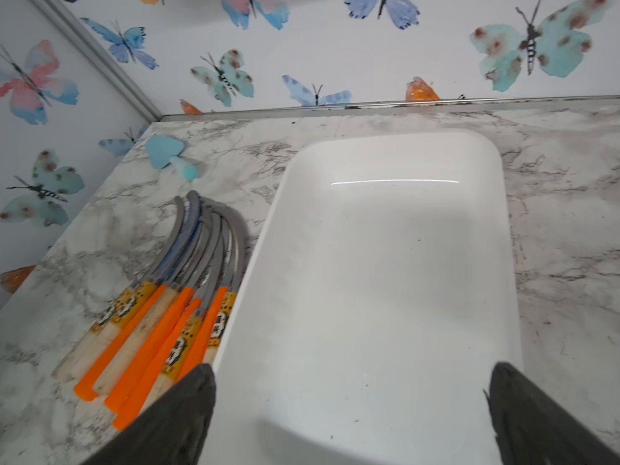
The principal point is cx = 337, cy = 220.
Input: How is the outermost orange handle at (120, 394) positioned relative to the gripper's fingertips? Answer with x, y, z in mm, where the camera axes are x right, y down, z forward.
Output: (-261, 141, 236)
